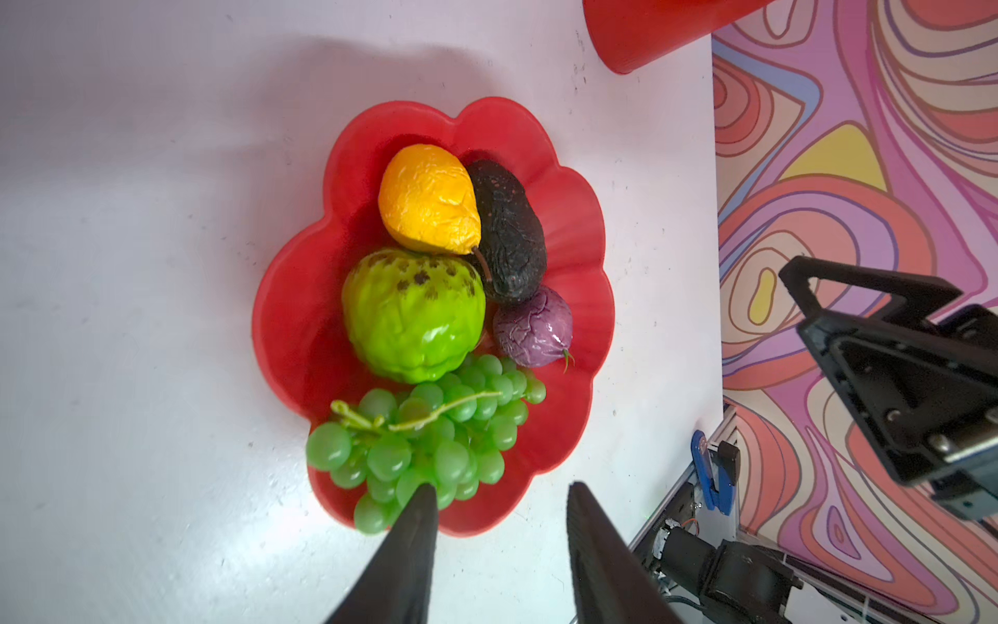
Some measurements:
With the purple ball and the yellow fruit located at (431, 219) compared, the object at the greater distance from the fingertips is the purple ball.
When the fruit bowl located at (313, 369) and the bumpy green fruit located at (414, 297) are compared, the object farther from the robot's fingertips is the fruit bowl.
